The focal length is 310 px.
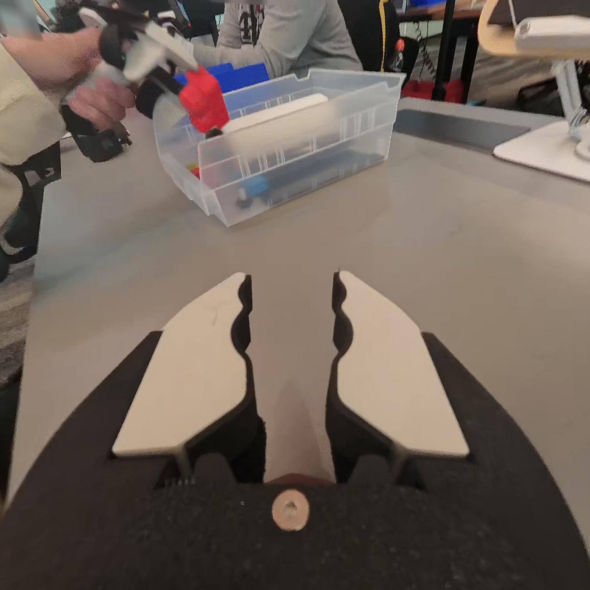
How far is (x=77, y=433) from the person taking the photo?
6.4cm

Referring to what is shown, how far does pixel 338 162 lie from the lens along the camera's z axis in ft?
1.349

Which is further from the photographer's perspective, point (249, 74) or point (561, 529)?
point (249, 74)

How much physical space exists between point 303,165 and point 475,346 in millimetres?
286

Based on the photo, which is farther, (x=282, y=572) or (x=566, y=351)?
(x=566, y=351)

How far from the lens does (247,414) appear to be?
0.232 feet

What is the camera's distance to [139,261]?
0.350 m

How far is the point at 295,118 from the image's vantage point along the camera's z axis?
0.339 m

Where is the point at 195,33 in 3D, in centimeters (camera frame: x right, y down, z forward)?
(-98.4, -258.7, 305.2)

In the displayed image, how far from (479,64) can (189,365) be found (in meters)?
5.299

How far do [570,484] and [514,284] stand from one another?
0.481 feet

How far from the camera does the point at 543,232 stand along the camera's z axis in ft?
0.945

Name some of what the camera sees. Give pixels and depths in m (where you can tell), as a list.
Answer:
- clear bin (324, 139)
- grey sweatshirt (285, 21): 0.987 m
- white stand (580, 147): 0.380 m
- white roll (277, 116)

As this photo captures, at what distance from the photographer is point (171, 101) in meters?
0.377

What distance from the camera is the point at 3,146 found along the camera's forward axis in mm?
296

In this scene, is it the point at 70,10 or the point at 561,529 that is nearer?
the point at 561,529

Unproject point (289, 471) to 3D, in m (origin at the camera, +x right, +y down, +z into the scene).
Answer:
(-0.003, 0.098, 0.168)

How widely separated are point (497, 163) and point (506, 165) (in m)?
0.010
